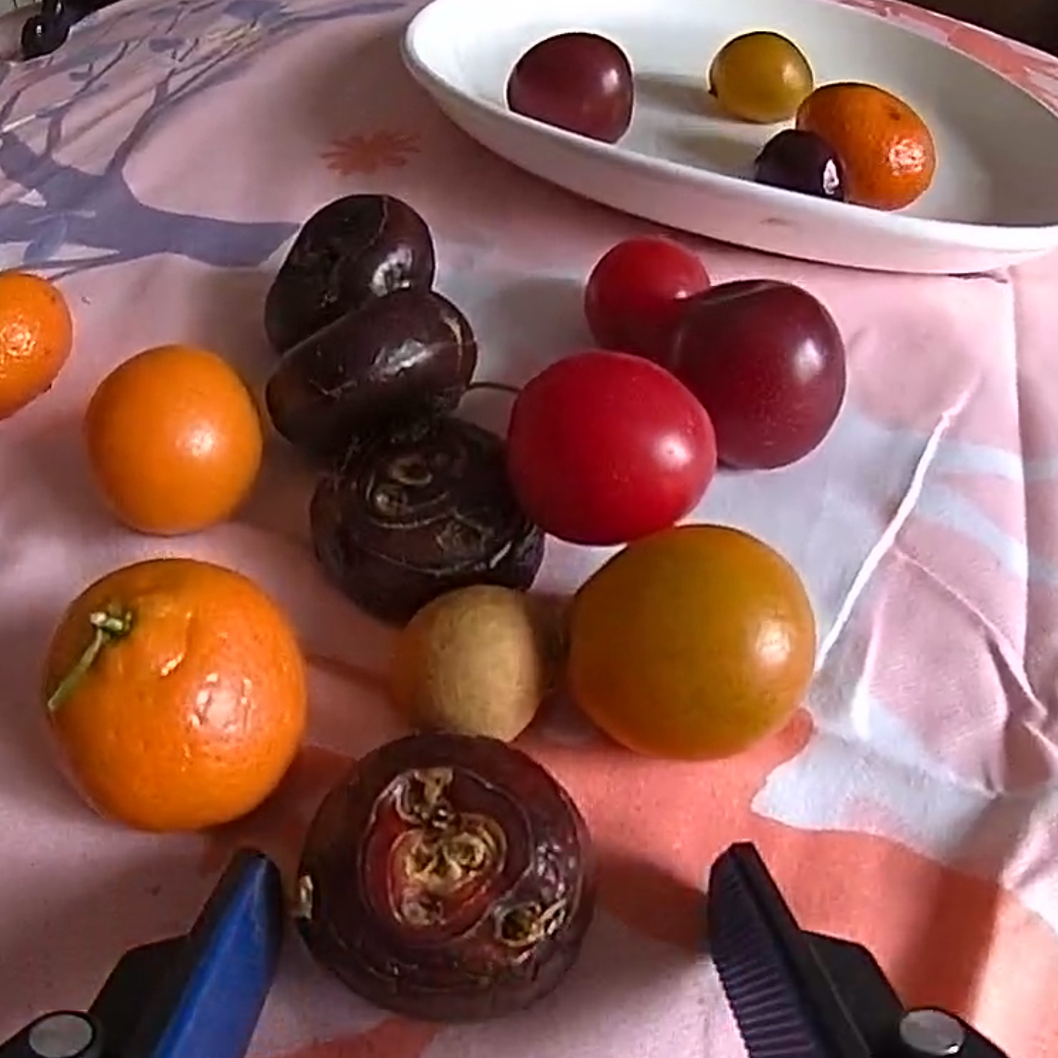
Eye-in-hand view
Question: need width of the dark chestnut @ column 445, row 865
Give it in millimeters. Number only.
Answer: 39

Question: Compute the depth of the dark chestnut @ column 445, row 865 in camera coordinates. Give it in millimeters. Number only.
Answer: 109

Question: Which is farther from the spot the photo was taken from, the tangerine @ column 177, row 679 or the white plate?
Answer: white plate

